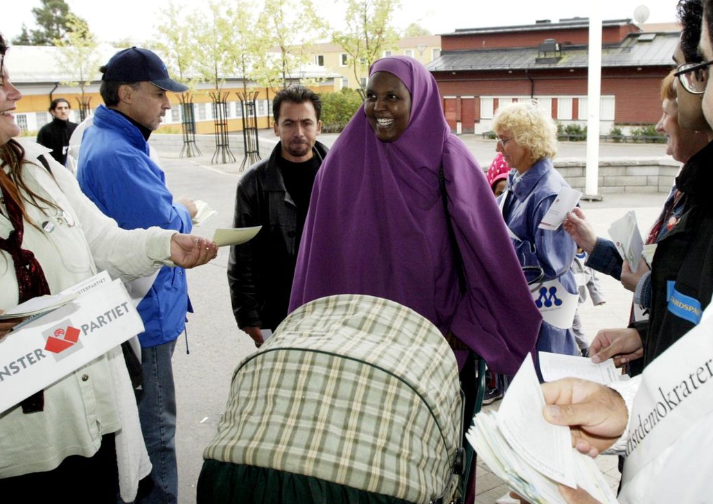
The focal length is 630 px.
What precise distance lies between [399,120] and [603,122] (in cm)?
2774

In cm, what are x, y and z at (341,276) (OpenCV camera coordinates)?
(-7, 11, 300)

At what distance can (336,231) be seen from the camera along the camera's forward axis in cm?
302

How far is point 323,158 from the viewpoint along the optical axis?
3.84 meters

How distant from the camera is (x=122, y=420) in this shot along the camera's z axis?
7.12ft

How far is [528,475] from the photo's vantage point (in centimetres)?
118

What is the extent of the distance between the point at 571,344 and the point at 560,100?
25.5m

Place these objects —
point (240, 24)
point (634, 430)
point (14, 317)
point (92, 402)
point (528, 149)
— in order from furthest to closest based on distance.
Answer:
point (240, 24) > point (528, 149) > point (92, 402) > point (14, 317) > point (634, 430)

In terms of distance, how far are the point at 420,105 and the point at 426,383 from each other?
1.62 m

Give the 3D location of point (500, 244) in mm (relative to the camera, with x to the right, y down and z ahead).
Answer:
(665, -37, 2880)

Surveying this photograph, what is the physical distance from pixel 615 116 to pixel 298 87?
87.4 feet

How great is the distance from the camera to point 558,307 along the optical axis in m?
3.90

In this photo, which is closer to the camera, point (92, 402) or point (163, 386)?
point (92, 402)

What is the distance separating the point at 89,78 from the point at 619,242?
2951cm

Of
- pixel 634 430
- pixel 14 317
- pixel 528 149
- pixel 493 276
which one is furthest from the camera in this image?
pixel 528 149

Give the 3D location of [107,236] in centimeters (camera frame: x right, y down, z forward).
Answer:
(-95, -6, 240)

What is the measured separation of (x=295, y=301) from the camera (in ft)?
10.2

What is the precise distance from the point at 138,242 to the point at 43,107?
32.3 m

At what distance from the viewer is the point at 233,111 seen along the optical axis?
41.3m

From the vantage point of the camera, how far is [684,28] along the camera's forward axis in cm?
160

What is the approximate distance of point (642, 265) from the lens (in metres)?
2.62

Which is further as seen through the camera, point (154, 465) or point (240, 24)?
point (240, 24)

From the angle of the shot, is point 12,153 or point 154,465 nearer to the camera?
point 12,153
